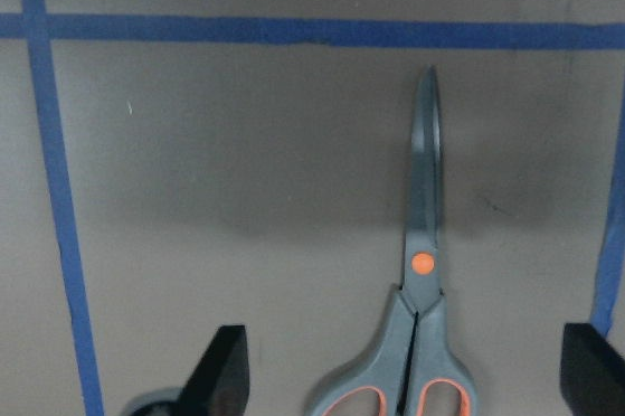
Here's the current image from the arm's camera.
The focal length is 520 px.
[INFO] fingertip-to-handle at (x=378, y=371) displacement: Left 0.01 metres; down 0.05 metres; forward 0.07 metres.
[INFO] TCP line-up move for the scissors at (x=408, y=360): Right 0.01 metres; down 0.05 metres.
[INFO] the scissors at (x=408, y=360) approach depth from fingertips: 0.08 metres.
